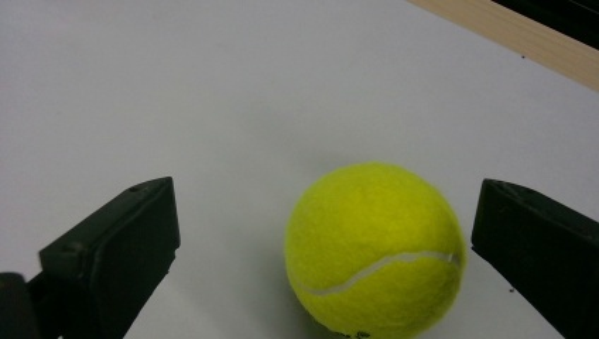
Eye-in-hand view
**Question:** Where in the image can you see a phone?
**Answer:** no phone in this image

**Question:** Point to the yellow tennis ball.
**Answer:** 377,250

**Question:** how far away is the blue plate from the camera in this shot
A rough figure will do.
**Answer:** not in the image

